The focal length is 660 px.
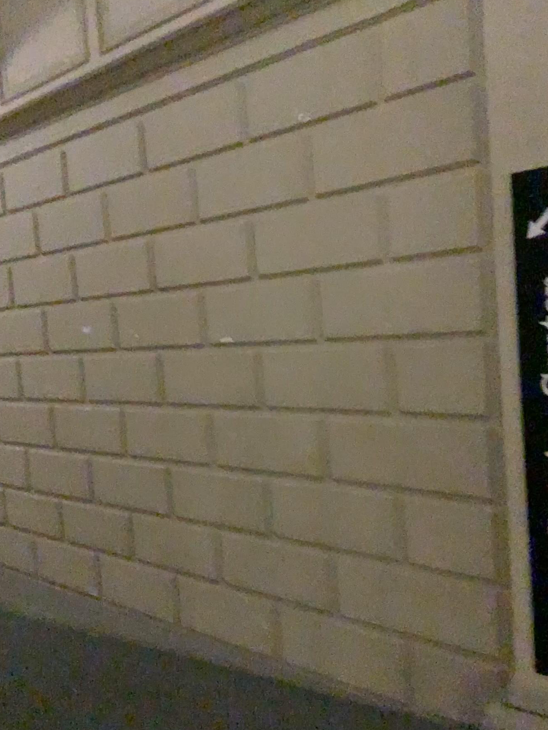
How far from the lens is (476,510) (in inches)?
89.4

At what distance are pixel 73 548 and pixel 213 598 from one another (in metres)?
1.18

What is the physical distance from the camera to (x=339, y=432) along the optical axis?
2.62 meters

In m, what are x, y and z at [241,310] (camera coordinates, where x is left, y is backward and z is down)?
(0.14, -2.89, -0.24)

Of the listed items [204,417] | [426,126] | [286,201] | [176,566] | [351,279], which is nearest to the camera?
[426,126]

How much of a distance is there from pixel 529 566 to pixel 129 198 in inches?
96.9

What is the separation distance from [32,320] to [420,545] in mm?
2699

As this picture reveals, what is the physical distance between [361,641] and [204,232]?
1855 millimetres

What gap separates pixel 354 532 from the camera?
261 centimetres

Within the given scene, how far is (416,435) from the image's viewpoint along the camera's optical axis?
7.85 ft

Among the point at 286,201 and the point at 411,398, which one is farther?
the point at 286,201

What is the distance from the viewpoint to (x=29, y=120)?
3.83m

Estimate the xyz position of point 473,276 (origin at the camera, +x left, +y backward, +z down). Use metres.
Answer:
(-0.67, -2.21, -0.30)

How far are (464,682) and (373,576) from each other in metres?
0.47

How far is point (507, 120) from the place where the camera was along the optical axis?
6.31 feet

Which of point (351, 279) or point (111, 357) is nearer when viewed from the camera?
point (351, 279)

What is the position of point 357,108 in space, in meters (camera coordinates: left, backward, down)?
(-0.31, -2.43, -0.95)

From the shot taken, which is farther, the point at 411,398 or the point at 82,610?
the point at 82,610

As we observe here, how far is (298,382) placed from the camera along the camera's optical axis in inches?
107

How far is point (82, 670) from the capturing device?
3384 mm

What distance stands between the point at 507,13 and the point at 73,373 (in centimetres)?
281

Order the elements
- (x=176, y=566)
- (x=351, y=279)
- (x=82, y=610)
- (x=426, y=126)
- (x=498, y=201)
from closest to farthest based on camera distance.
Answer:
(x=498, y=201) < (x=426, y=126) < (x=351, y=279) < (x=176, y=566) < (x=82, y=610)

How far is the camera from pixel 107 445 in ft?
11.9
